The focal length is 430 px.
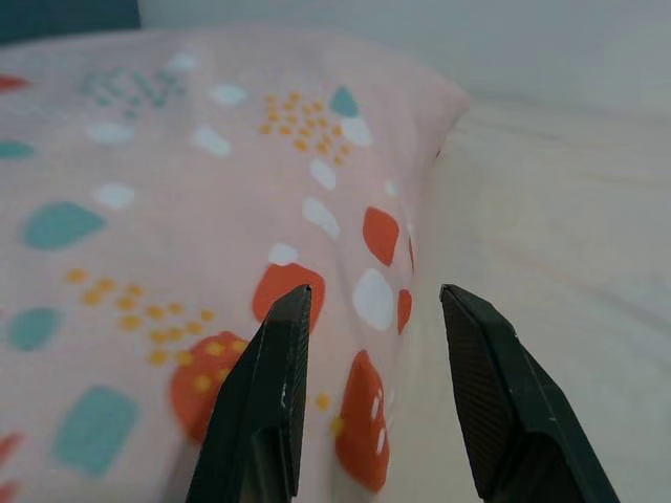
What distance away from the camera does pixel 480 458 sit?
0.270ft

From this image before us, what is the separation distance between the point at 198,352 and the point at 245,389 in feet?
0.178

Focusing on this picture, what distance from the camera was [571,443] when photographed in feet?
0.216

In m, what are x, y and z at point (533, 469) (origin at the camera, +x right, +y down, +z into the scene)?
(0.033, 0.038, 0.070)

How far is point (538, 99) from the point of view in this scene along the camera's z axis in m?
0.844

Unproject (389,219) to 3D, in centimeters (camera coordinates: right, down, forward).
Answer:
(2.9, -1.4, 23.3)

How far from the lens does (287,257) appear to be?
166 millimetres

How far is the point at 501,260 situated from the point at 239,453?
0.368 meters

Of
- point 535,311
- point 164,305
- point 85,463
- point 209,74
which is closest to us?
point 85,463

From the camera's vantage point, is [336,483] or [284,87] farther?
[284,87]

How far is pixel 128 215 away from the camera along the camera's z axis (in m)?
0.150

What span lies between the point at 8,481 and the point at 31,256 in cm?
6.4

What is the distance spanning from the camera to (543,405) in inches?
2.83

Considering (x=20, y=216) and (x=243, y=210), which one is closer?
(x=20, y=216)

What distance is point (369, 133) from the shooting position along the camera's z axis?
26.0cm

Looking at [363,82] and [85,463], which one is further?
[363,82]

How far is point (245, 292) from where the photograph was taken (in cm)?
14.6

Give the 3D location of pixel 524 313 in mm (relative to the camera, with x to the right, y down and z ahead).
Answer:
(150, 55, 335)

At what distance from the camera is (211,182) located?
17.8cm

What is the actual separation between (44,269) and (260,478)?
98mm

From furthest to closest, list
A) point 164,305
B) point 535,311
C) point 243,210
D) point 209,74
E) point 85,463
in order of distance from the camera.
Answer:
point 535,311, point 209,74, point 243,210, point 164,305, point 85,463

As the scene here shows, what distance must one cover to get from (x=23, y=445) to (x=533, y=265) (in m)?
0.391

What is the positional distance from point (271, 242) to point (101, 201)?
2.48 inches
